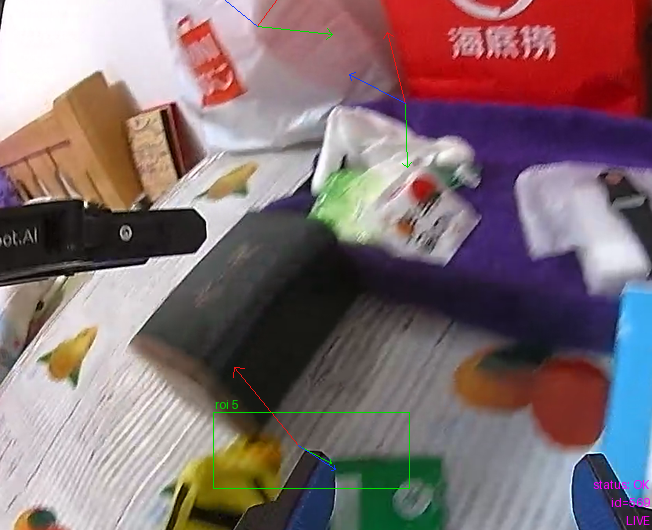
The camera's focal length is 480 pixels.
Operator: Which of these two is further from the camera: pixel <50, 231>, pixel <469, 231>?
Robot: Pixel <469, 231>, I'd say.
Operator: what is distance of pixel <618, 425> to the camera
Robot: It's roughly 5 inches from the lens.
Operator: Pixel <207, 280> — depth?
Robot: 11 inches, roughly.
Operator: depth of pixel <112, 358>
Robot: Estimated at 15 inches.
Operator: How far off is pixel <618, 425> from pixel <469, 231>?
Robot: It comes to 8 inches.
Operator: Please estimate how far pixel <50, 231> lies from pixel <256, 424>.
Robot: approx 6 inches
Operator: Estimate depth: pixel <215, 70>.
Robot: Somewhere near 18 inches.
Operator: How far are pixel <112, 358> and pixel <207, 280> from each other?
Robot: They're about 6 inches apart.
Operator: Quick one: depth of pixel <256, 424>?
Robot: Roughly 10 inches from the viewpoint.
